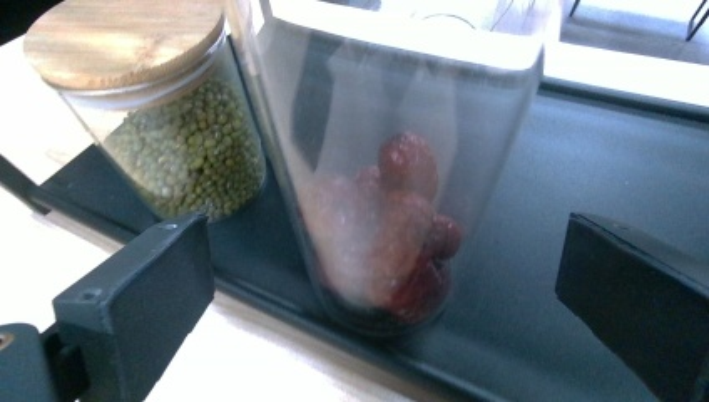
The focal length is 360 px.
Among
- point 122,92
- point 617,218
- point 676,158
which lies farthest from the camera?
point 676,158

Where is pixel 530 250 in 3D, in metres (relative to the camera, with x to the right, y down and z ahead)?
(0.080, 0.022, 0.163)

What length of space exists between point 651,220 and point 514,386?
0.107 meters

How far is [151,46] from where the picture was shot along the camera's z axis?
4.75 inches

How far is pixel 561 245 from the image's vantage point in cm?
16.4

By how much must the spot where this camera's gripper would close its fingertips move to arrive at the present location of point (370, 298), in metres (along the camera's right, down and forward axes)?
(-0.003, 0.028, 0.017)

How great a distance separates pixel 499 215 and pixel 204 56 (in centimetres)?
14.3

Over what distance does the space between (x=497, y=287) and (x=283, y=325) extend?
93 mm

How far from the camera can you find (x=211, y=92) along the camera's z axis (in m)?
0.136

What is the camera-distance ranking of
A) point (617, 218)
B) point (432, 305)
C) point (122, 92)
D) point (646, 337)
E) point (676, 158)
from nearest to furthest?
point (646, 337) < point (122, 92) < point (432, 305) < point (617, 218) < point (676, 158)

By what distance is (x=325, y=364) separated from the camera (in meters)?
0.146

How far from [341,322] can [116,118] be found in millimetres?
111

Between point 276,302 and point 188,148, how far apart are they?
0.072 meters

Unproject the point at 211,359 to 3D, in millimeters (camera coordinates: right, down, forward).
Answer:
(-58, 65, 148)

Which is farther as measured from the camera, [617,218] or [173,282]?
[617,218]

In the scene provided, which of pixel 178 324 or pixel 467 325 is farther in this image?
pixel 467 325

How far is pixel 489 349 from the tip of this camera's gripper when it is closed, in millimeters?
72

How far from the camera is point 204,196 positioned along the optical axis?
0.538 ft

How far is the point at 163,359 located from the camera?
69mm

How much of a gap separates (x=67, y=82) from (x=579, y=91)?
0.840 feet

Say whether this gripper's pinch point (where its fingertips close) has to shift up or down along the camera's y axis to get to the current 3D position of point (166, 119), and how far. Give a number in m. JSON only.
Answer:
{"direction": "up", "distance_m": 0.036}

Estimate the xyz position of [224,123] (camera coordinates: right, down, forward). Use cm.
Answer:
(-5.3, -3.2, 14.9)

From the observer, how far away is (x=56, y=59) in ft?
0.385

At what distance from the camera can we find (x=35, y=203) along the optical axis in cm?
19.5

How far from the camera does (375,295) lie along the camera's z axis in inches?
5.02

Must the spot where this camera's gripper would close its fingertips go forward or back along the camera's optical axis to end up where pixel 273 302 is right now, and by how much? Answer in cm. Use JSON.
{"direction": "forward", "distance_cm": 4.0}

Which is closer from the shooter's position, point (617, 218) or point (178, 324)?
point (178, 324)
